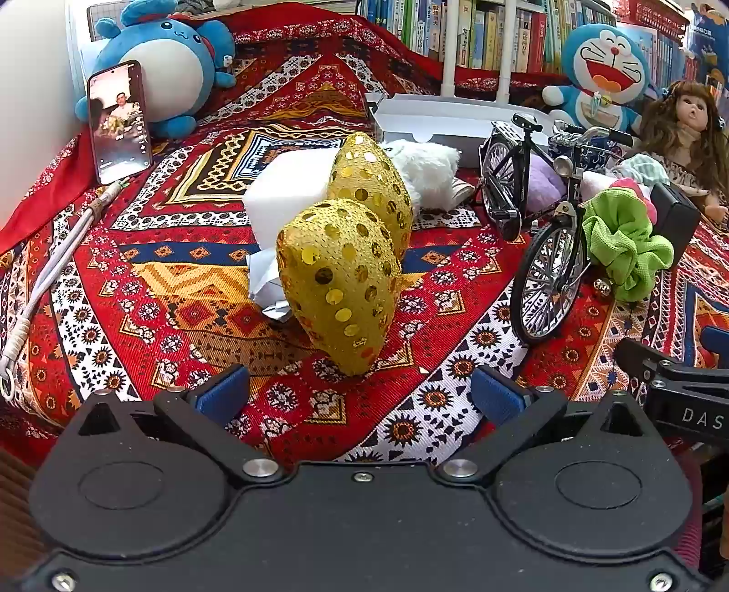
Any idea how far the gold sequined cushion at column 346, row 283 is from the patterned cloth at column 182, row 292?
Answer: Around 12.9cm, point to point.
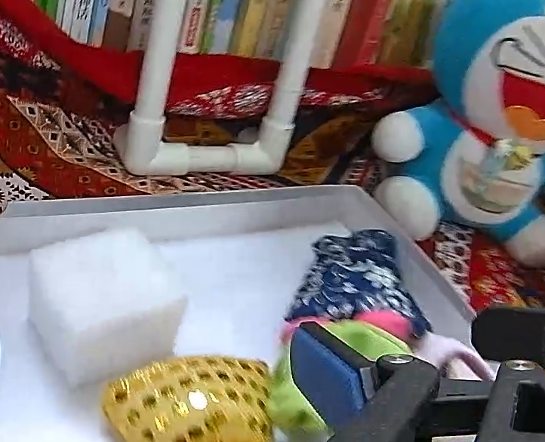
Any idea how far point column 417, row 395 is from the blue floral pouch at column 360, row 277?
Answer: Around 23.5cm, point to point.
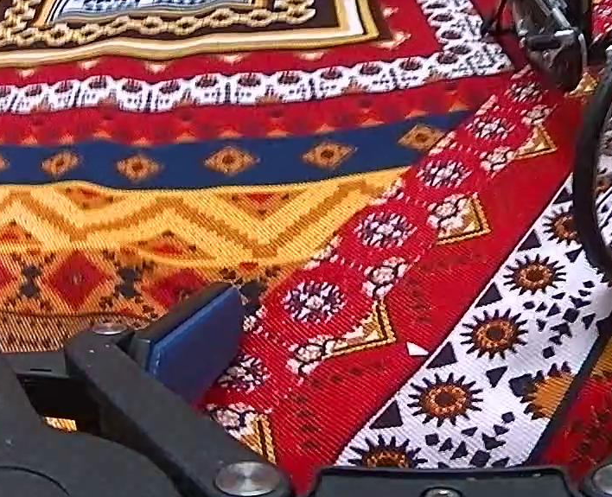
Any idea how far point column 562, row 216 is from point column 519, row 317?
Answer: Around 4.1cm, point to point.
